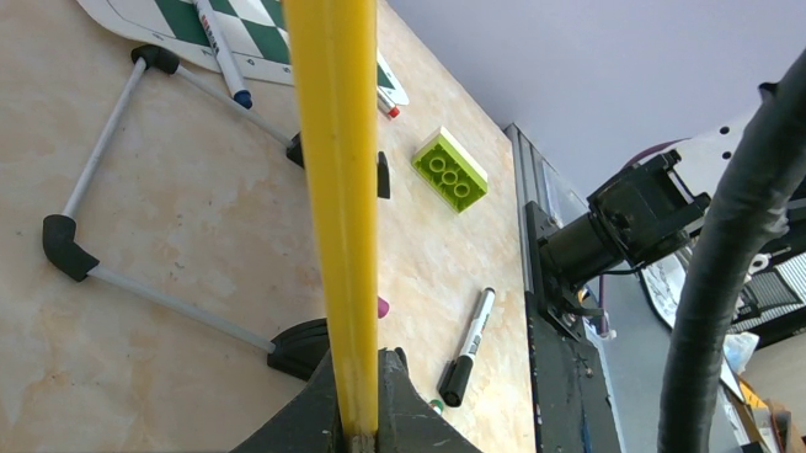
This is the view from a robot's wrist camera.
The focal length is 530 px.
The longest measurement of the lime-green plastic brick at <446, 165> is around 6.9 cm.
